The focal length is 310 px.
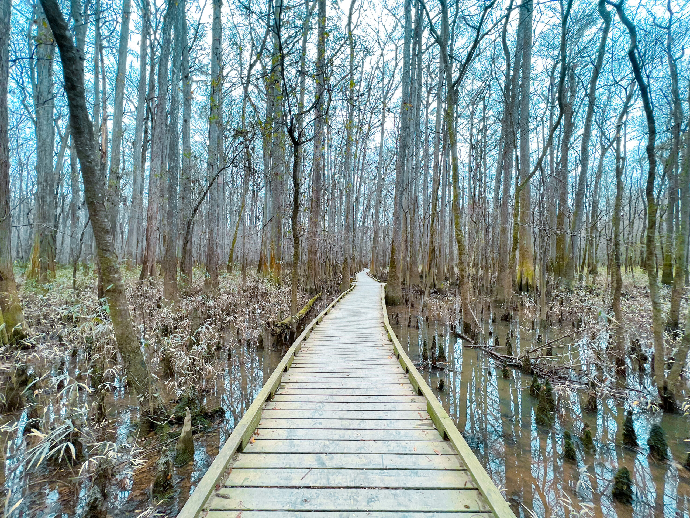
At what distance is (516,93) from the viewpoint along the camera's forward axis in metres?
7.65

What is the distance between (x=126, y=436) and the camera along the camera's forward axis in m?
3.06

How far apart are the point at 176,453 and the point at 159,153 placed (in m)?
9.12

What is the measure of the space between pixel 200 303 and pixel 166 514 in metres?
6.47

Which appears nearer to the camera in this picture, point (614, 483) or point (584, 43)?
point (614, 483)

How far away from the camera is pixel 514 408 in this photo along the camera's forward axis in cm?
392

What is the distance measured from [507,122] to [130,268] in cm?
1762

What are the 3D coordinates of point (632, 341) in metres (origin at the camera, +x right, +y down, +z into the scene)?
(5.12, 1.46, 5.50)

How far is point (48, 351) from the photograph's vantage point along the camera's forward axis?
4.50m

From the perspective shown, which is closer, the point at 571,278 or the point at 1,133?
the point at 1,133

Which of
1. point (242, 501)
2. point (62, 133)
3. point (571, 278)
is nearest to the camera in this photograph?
point (242, 501)

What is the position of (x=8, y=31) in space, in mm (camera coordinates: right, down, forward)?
(-5127, -3459, 4703)

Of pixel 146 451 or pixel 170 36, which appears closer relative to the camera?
pixel 146 451

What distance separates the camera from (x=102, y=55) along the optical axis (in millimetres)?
12953

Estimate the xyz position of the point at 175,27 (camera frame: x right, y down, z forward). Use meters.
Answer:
(-4.03, -5.51, 7.34)

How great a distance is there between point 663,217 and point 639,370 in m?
16.5

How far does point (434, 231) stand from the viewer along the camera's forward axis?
11953mm

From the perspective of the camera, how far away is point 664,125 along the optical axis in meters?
8.30

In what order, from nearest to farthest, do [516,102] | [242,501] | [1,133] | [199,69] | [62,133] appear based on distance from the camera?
[242,501]
[1,133]
[199,69]
[516,102]
[62,133]

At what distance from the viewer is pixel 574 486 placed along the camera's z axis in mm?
2543

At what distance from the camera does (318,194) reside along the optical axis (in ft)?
31.9

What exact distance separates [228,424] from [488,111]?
57.8 feet

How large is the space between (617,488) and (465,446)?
128 cm
